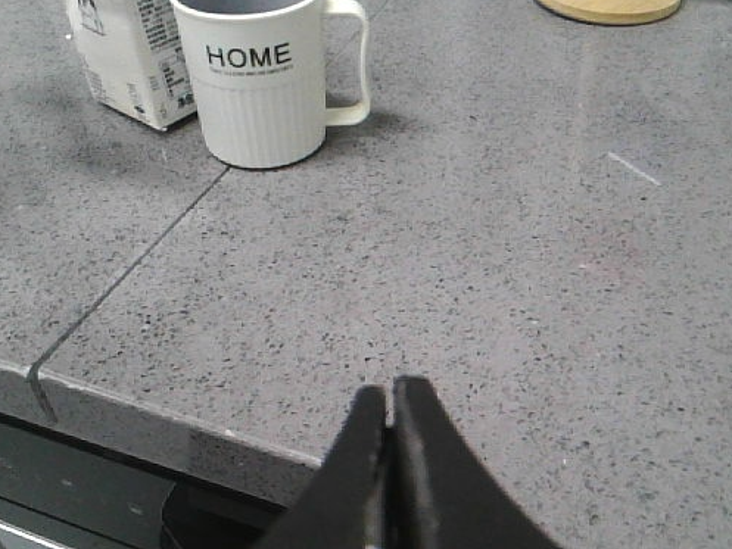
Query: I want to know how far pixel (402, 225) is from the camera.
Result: 38.8 cm
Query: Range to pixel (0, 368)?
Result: 32.8 cm
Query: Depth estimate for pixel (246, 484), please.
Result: 31.1 cm
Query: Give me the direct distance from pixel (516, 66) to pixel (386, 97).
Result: 10.4 cm
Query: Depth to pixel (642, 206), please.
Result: 39.5 cm
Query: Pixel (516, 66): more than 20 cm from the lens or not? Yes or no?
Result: Yes
